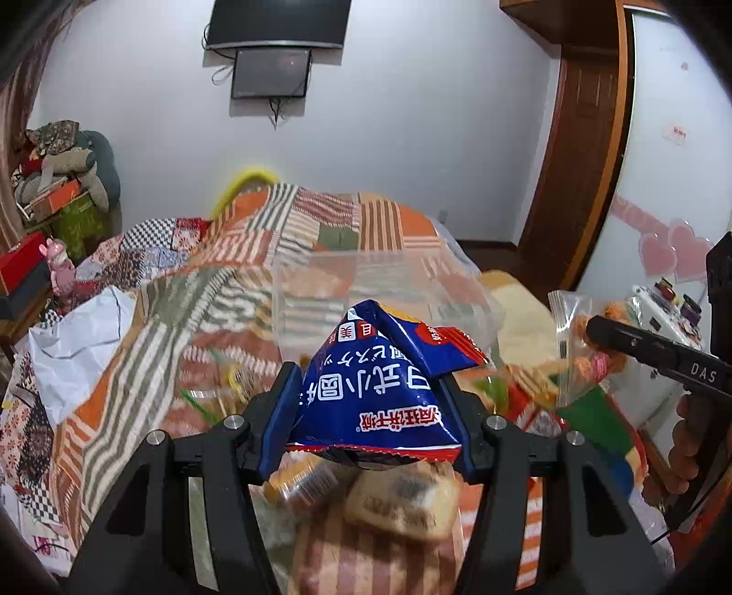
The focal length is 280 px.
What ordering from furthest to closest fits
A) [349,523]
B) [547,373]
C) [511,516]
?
[547,373]
[349,523]
[511,516]

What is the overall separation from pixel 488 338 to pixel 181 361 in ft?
1.244

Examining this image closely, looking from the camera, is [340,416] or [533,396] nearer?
[340,416]

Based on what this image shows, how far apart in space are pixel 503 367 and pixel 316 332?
9.83 inches

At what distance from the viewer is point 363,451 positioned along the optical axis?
90 mm

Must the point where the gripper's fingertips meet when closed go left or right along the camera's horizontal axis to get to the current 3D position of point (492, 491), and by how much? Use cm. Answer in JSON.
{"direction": "right", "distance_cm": 2.9}

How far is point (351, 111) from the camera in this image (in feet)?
4.388

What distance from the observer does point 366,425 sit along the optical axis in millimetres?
84

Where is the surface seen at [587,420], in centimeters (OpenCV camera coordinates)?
(27.7, 15.6, 24.5)

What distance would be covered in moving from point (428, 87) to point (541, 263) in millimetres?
1579

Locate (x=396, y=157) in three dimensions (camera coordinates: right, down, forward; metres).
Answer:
(0.187, -0.860, 1.591)

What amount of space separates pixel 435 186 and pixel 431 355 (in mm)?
1919

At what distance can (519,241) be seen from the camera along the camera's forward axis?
2.208 m

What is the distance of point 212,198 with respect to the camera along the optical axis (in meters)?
1.375

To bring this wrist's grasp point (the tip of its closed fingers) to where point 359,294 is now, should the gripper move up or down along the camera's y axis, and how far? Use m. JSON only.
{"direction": "up", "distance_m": 0.037}

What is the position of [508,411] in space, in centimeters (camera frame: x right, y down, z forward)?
(14.0, 11.4, 23.6)

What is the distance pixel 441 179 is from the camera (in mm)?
1771

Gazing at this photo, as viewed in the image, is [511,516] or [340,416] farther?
[340,416]

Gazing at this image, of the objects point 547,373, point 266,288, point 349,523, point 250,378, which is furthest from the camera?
point 266,288

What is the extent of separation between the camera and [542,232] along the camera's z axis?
6.308 feet

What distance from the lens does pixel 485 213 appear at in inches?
80.80

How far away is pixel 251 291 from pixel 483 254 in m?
2.144

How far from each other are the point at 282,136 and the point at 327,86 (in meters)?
0.379

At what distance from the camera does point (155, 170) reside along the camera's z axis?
113.2cm

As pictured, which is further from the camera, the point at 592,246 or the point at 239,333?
the point at 592,246

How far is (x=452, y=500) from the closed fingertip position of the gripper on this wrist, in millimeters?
128

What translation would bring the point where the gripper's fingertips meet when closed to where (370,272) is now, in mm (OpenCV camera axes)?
(5, -69, 272)
